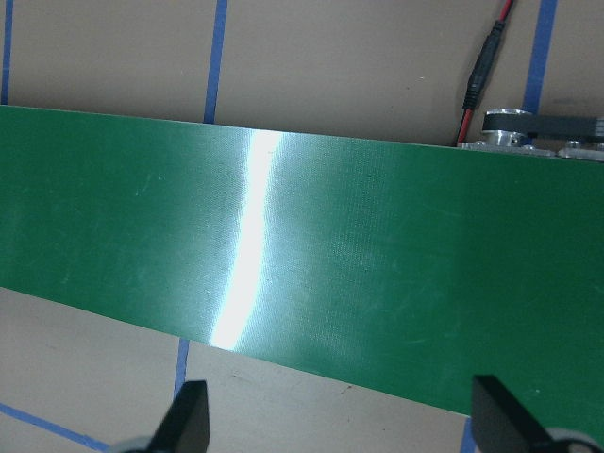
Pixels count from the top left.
Estimate the true distance between the spot at (364, 427) and the spot at (15, 116). -> About 37.4 centimeters.
Distance from the spot at (42, 46) to the spot at (387, 45)? -> About 33.4 centimeters.
Out of the spot at (387, 45) and the spot at (42, 46), which one is the farther away? -> The spot at (42, 46).
Along the viewing direction, how far away is the spot at (219, 121)? -> About 36.4 centimeters.
How far is the spot at (364, 427) from me, looking through this camera? -> About 34.2 centimeters.
